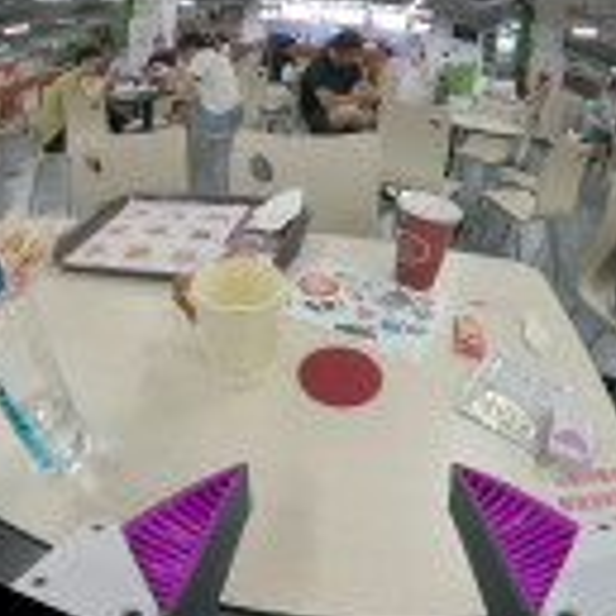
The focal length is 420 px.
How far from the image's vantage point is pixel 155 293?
1.820 ft

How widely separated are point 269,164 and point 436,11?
7.734 m

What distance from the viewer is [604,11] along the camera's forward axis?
4.022 metres

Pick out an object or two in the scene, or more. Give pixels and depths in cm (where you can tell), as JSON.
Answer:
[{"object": "dark red coaster", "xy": [341, 379], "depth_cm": 44.0}, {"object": "clear plastic water bottle", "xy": [21, 370]}, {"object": "round beige table", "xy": [274, 479], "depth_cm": 34.0}, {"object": "yellowish cup", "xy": [241, 312], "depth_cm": 36.7}, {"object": "red cup", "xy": [427, 236], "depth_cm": 53.5}, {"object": "flat tray", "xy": [164, 236], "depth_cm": 68.4}]

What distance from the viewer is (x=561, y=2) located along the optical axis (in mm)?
4140

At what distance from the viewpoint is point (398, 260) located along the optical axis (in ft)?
1.922

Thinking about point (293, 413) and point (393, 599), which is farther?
point (293, 413)

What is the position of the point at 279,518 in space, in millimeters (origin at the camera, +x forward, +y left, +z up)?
(309, 27, -170)

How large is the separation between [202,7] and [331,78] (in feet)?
19.154

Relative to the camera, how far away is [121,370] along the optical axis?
0.434m

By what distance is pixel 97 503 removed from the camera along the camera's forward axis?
0.982 feet

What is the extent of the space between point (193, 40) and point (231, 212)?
261.7 cm

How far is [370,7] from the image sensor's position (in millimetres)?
6175

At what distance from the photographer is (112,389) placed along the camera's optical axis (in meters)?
0.410

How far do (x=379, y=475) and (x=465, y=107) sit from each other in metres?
2.429

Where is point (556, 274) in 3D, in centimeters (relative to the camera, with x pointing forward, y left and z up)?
(216.2, -146.3, 20.9)

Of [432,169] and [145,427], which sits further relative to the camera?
[432,169]

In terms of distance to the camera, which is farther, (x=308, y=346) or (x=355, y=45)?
(x=355, y=45)
